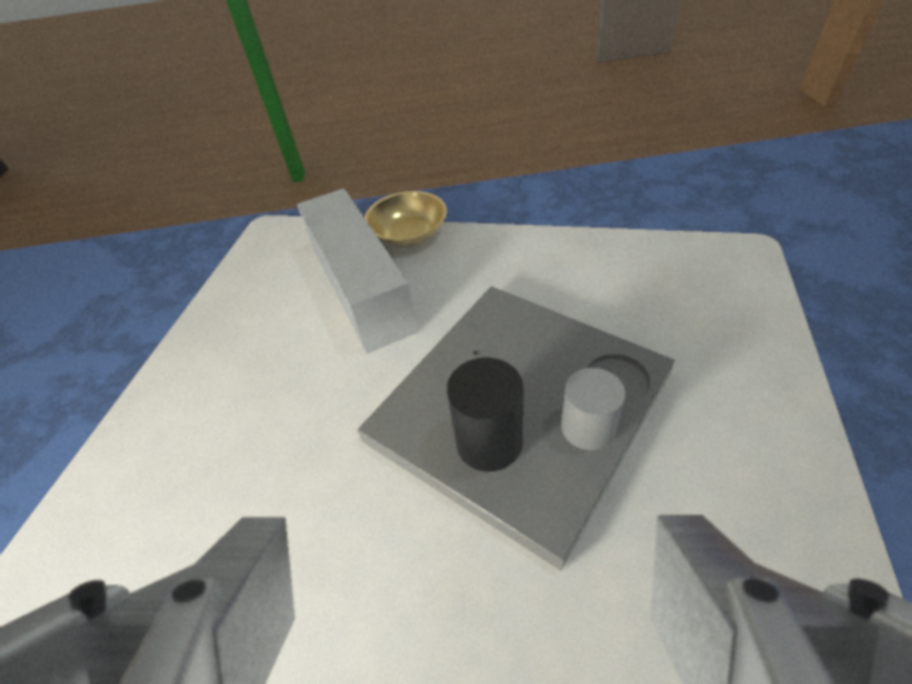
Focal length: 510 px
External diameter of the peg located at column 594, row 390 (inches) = 1.4 inches
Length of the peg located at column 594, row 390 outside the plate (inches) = 1.6 inches
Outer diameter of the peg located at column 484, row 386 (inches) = 1.8 inches
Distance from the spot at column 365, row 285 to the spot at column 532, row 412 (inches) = 6.3 inches
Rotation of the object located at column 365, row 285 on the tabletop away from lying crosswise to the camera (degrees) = 64°
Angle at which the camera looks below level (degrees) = 48°
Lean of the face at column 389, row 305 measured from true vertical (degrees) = 0°
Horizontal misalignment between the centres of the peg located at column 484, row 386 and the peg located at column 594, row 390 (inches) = 2.6 inches
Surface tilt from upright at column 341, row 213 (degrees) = 90°
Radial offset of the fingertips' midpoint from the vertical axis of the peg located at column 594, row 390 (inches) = 6.6 inches
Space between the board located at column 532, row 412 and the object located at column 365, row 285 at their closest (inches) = 1.2 inches
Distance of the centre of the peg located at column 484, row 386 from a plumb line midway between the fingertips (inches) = 5.7 inches
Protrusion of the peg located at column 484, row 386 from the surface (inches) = 2.4 inches
